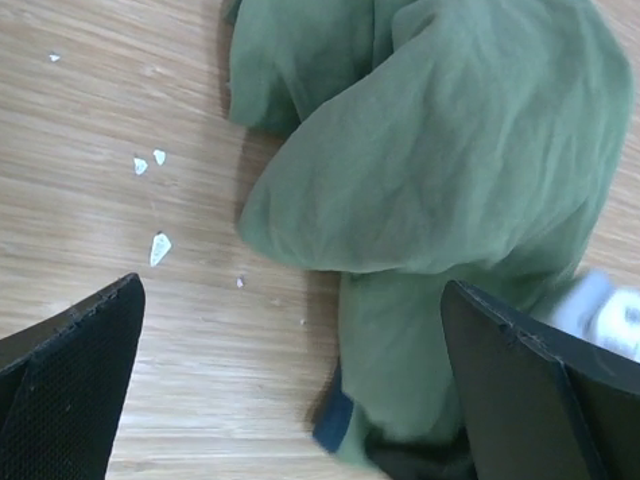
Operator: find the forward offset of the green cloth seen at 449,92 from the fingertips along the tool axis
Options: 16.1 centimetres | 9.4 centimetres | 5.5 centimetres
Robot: 9.4 centimetres
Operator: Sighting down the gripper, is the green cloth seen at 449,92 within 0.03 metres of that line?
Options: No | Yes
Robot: No
